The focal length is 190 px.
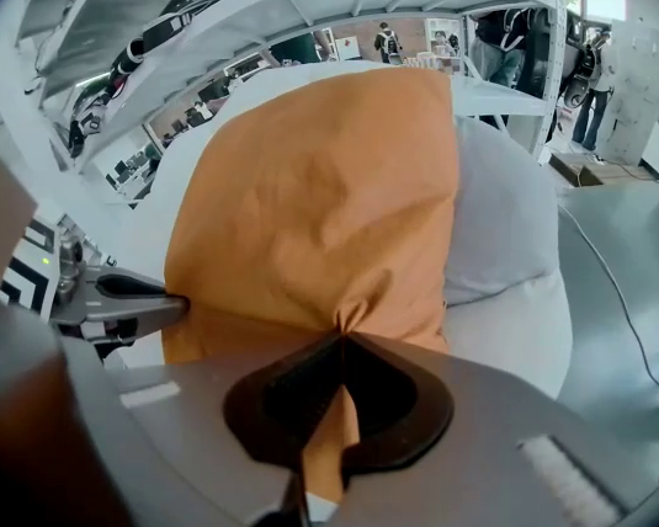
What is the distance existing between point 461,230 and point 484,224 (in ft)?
0.094

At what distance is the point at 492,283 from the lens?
0.179 m

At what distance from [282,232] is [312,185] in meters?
0.042

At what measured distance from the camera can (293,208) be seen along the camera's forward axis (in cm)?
13.5

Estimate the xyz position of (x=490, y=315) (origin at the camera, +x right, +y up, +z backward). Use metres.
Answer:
(0.189, -0.068, -0.174)

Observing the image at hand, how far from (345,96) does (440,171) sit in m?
0.107

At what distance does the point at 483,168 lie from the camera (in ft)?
0.525

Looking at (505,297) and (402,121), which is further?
(505,297)

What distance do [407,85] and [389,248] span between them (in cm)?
16.0

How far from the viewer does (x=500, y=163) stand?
150 millimetres

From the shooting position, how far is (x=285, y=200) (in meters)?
0.137

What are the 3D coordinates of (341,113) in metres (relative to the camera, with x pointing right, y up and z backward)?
(0.008, 0.123, -0.125)

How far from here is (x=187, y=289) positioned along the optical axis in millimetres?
162

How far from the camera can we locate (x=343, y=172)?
4.91 inches

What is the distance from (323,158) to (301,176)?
0.072 feet

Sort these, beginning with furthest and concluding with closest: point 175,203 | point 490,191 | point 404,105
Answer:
point 175,203 > point 490,191 > point 404,105

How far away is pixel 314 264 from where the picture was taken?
12.9 cm

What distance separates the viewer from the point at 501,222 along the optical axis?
0.156 meters

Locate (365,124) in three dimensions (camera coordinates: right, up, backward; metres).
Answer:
(0.027, 0.110, -0.122)

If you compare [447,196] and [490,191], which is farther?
[490,191]

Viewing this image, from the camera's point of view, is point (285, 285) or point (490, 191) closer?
point (285, 285)

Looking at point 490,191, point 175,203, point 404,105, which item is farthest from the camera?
point 175,203

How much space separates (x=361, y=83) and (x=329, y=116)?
1.97 inches
